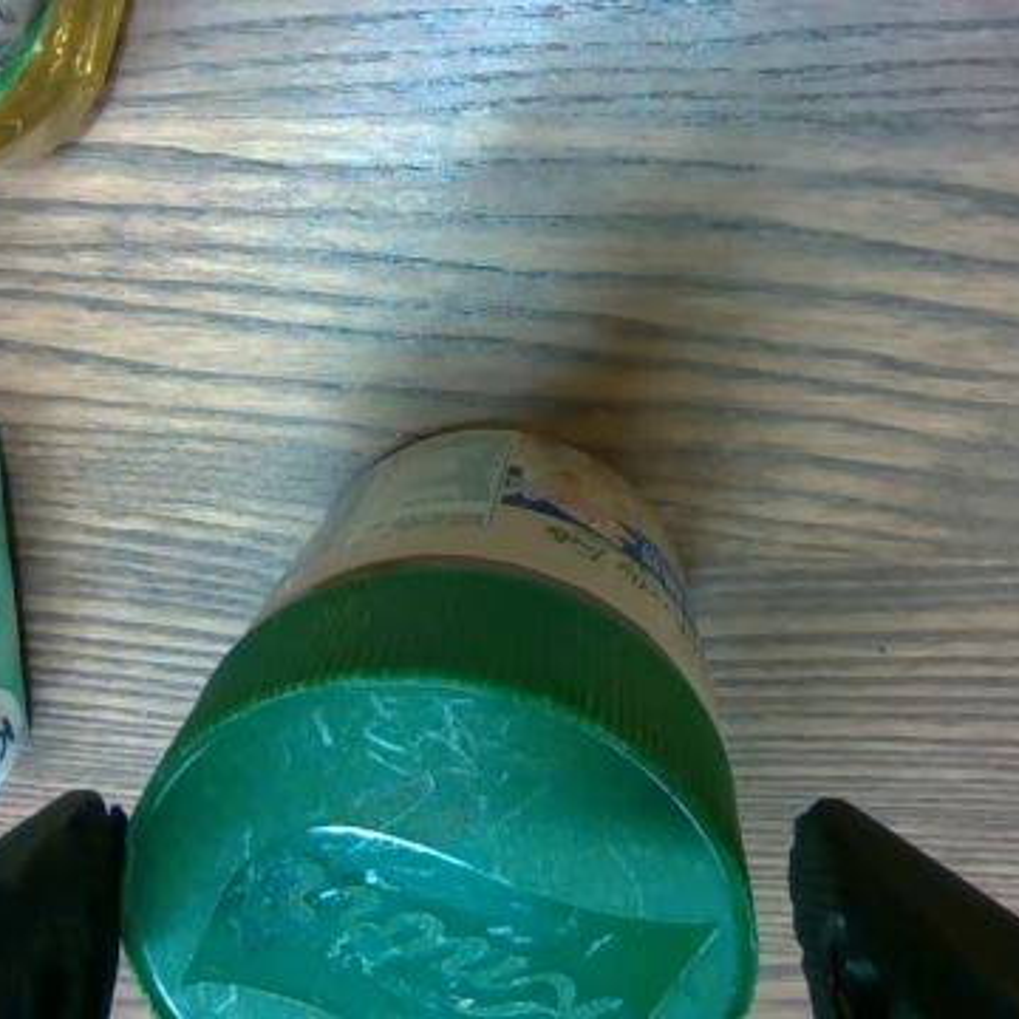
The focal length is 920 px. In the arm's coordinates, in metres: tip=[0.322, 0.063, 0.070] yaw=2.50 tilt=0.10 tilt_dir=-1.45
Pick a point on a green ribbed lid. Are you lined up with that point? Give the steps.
Green ribbed lid: at (434, 833)
Spot straight below the gripper: (476, 842)
Error right in the picture ≈ -0.003 m
Error up in the picture ≈ 0.010 m
Picture right, in the arm's axes = (cos(yaw), sin(yaw)) = (cos(2.50), sin(2.50)) = (-0.801, 0.598)
Picture up, in the arm's axes = (-sin(yaw), cos(yaw)) = (-0.598, -0.801)
Move = error right × picture right + error up × picture up = -0.003 × (-0.801, 0.598) + 0.010 × (-0.598, -0.801) = (-0.004, -0.010) m
Target = tip + move = (0.322, 0.063) + (-0.004, -0.010) = (0.318, 0.053) m
Length of the move = √((-0.004)² + (-0.010)²) = 0.011 m
Lined up (within 0.02 m)? 0.011 < 0.02, so yes
